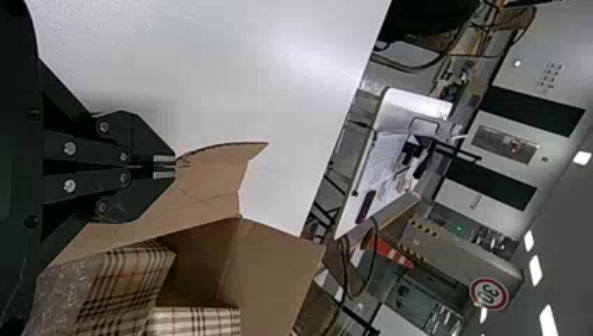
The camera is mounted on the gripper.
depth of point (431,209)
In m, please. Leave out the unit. 9.36
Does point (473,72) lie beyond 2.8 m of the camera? Yes.
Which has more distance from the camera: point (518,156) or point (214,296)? point (518,156)
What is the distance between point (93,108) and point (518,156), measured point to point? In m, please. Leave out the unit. 9.96
